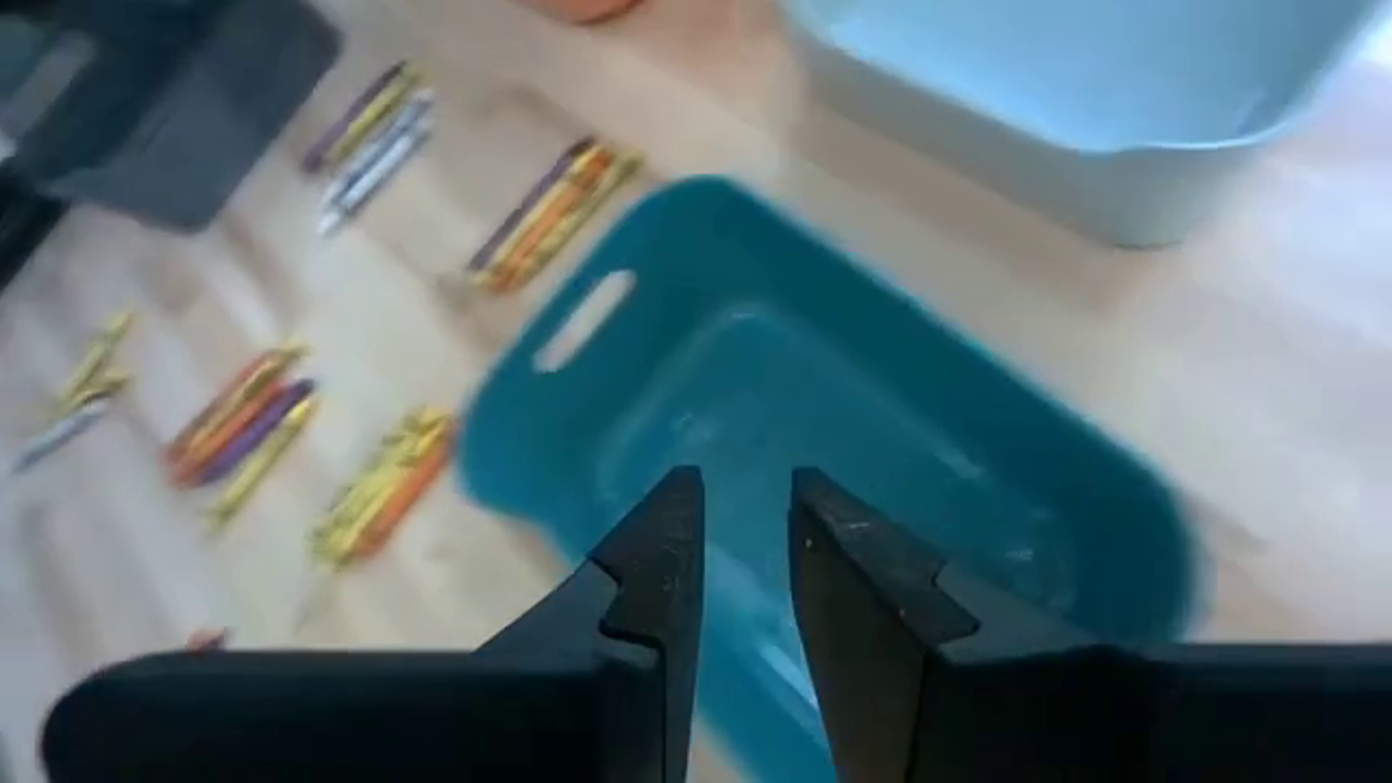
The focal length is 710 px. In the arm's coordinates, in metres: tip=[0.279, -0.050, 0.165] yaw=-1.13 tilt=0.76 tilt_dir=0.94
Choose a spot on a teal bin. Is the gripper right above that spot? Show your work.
Teal bin: at (766, 366)
Going straight down, the gripper lands at: (914, 564)
Offset right in the image ≈ -0.052 m
Offset up in the image ≈ 0.080 m
Image right, in the arm's axes = (cos(yaw), sin(yaw)) = (cos(-1.13), sin(-1.13)) = (0.427, -0.904)
Image up, in the arm's axes = (-sin(yaw), cos(yaw)) = (0.904, 0.427)
Move = offset right × image right + offset up × image up = -0.052 × (0.427, -0.904) + 0.080 × (0.904, 0.427) = (0.050, 0.081) m
Goal = tip + move = (0.279, -0.050) + (0.050, 0.081) = (0.329, 0.031) m
Length of the move = √(0.050² + 0.081²) = 0.095 m
Lined up (within 0.02 m)? 0.095 ≥ 0.02, so no
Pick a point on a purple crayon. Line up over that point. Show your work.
Purple crayon: at (249, 438)
Going straight down, the gripper lands at: (914, 564)
Offset right in the image ≈ -0.350 m
Offset up in the image ≈ 0.071 m
Image right, in the arm's axes = (cos(yaw), sin(yaw)) = (cos(-1.13), sin(-1.13)) = (0.427, -0.904)
Image up, in the arm's axes = (-sin(yaw), cos(yaw)) = (0.904, 0.427)
Move = offset right × image right + offset up × image up = -0.350 × (0.427, -0.904) + 0.071 × (0.904, 0.427) = (-0.085, 0.347) m
Goal = tip + move = (0.279, -0.050) + (-0.085, 0.347) = (0.194, 0.297) m
Length of the move = √((-0.085)² + 0.347²) = 0.357 m
Lined up to begin with (within 0.02 m)? 0.357 ≥ 0.02, so no
